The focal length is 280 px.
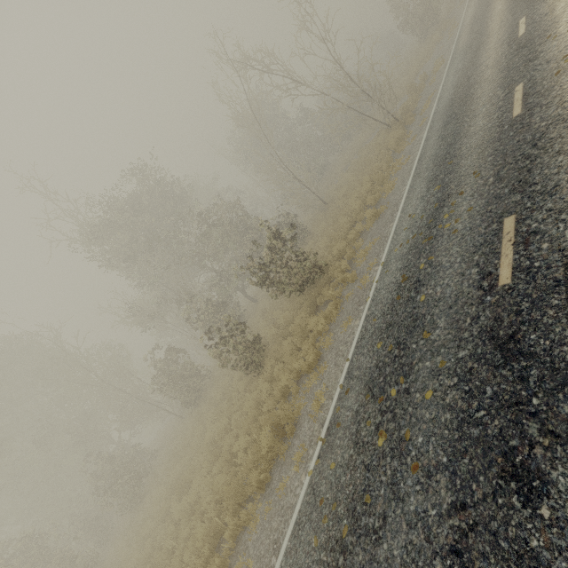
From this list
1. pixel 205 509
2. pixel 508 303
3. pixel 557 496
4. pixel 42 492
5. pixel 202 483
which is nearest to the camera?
pixel 557 496

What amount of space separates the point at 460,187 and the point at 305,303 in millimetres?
7031

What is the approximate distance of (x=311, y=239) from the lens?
65.0 feet

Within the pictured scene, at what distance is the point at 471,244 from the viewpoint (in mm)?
5414

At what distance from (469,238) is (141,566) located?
16.1m

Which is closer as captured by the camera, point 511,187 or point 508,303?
point 508,303

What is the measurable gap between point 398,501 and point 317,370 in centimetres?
473

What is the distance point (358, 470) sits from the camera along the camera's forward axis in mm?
4707

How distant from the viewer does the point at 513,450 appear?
9.93 feet

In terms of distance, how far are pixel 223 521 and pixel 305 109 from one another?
104 feet

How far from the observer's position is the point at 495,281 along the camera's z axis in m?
4.45

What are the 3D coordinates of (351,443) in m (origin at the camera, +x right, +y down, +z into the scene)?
(1.23, 2.94, 5.23)

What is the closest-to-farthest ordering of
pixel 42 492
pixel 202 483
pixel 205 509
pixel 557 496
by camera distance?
pixel 557 496, pixel 205 509, pixel 202 483, pixel 42 492

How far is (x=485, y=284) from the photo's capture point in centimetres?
458

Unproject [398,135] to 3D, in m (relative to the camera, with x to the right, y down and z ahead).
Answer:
(5.97, -7.79, 14.88)

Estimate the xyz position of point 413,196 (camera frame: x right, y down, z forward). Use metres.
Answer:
(4.18, -2.83, 9.20)

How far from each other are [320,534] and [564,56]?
10.8 meters

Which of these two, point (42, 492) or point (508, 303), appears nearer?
point (508, 303)

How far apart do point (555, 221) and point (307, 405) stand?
6.51 meters

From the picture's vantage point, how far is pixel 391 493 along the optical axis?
395 cm

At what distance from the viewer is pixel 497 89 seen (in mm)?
8211

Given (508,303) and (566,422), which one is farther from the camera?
(508,303)
